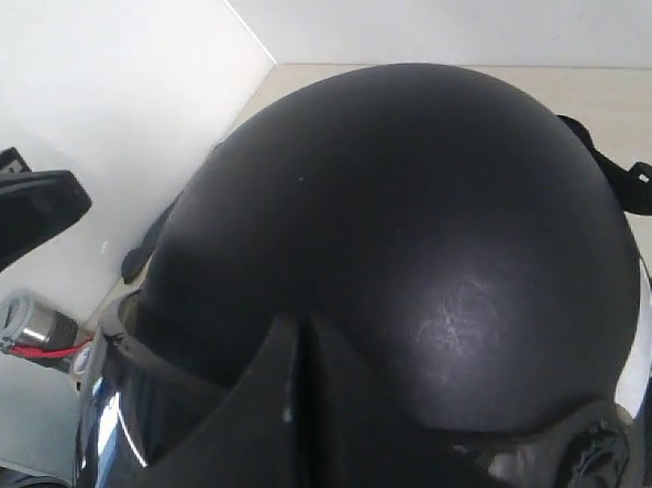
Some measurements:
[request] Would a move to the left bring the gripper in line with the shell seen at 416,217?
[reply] no
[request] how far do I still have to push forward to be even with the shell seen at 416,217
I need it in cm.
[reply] about 4.0 cm
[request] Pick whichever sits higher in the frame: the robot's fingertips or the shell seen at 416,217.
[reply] the shell seen at 416,217
